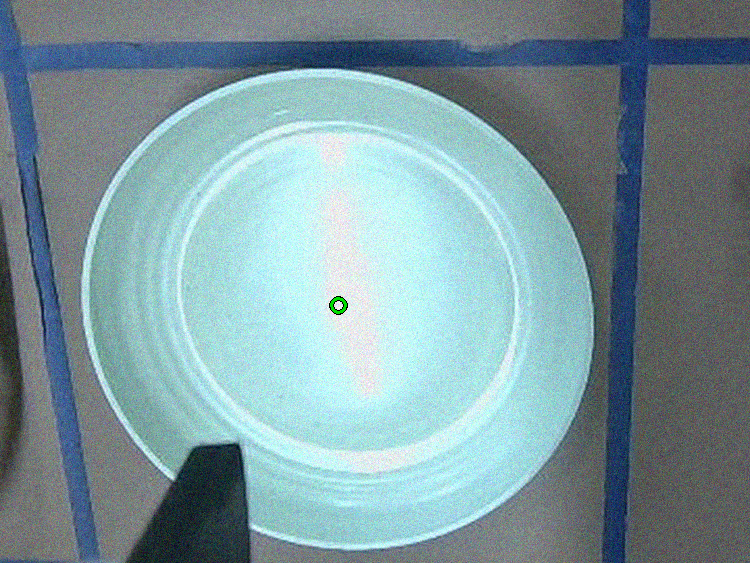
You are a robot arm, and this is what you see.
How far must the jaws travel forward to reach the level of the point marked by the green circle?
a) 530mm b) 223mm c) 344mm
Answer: b)
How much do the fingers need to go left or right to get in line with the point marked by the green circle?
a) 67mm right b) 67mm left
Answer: b)
